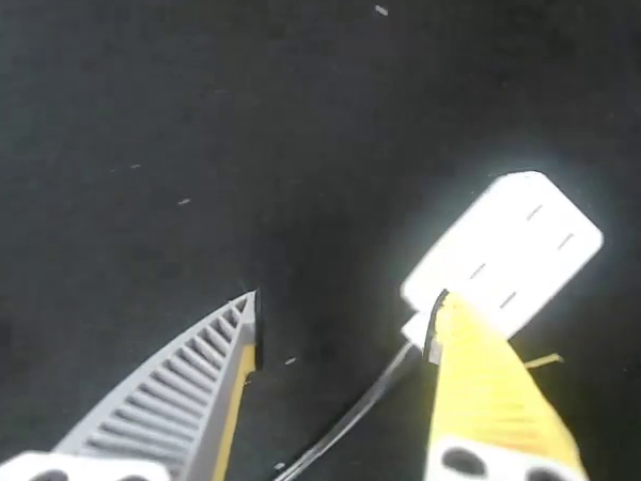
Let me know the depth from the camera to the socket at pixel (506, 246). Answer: 5.3 inches, roughly.
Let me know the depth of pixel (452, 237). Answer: 5.4 inches, roughly.
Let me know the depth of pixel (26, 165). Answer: 5.7 inches, roughly.
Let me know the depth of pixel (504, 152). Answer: 6.1 inches, roughly.
